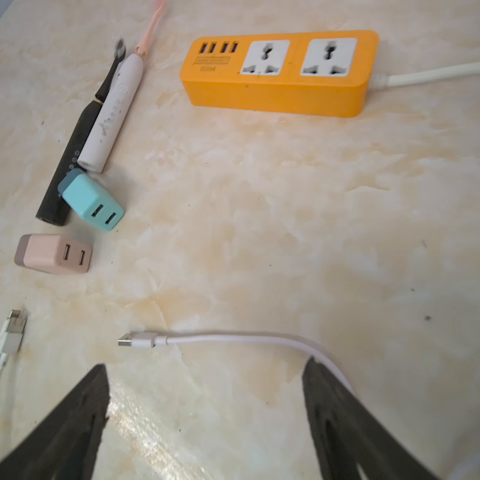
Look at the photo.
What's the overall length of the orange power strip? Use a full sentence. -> Measured end to end, the orange power strip is approximately 15.5 centimetres.
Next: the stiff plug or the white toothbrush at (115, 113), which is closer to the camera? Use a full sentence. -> For the stiff plug versus the white toothbrush at (115, 113), closer to the camera is the stiff plug.
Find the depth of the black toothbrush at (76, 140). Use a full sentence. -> The picture puts the black toothbrush at (76, 140) at a depth of 28.5 centimetres.
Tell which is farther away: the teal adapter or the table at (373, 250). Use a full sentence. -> Comparing the table and the teal adapter, the more distant object is the teal adapter.
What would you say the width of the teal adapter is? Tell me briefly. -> In reality, the teal adapter is 3.0 centimetres wide.
